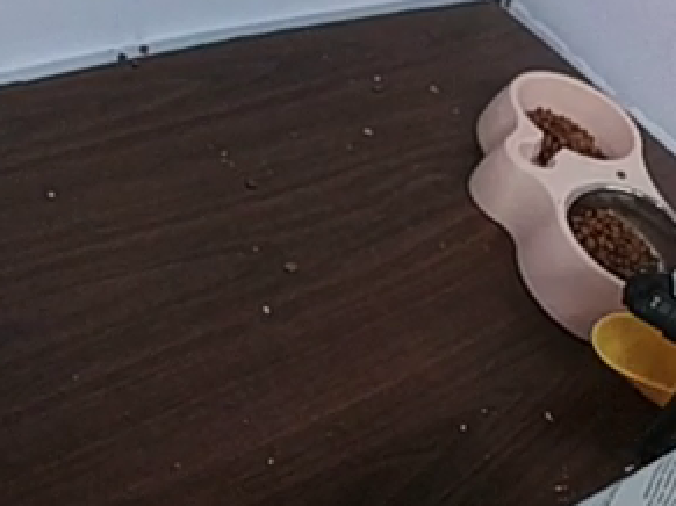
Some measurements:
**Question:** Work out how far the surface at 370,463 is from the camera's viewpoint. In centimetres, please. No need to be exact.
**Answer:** Estimated at 46 centimetres.

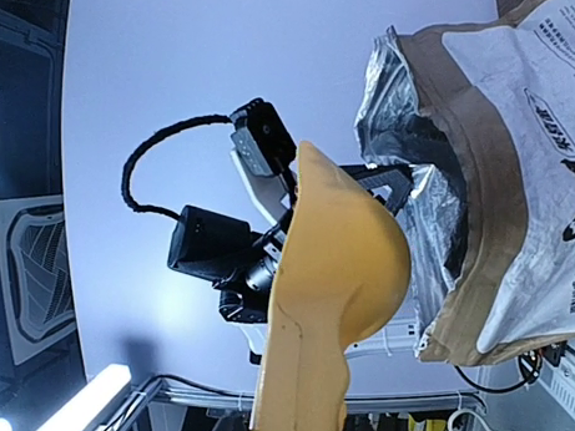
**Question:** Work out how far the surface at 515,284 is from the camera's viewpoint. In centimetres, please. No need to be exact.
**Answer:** Estimated at 19 centimetres.

